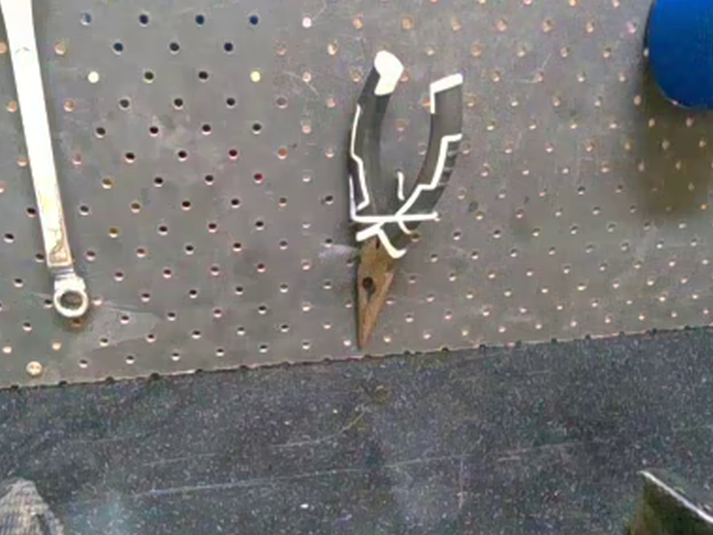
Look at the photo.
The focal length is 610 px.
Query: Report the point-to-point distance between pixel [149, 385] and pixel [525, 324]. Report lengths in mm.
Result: 240 mm
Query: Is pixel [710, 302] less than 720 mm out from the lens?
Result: yes
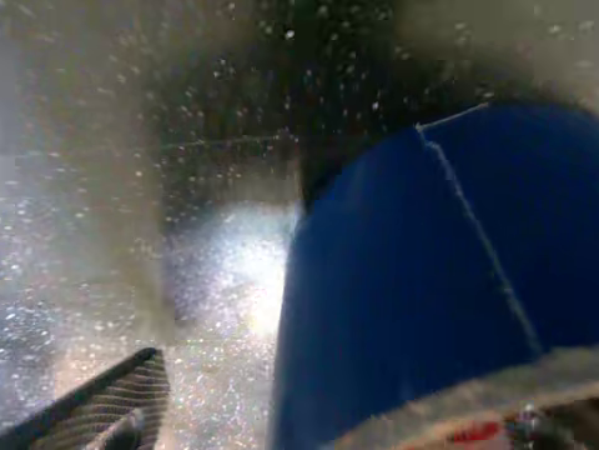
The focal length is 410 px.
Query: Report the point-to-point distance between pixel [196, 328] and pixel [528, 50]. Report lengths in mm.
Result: 100 mm
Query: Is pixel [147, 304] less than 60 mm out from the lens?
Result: no
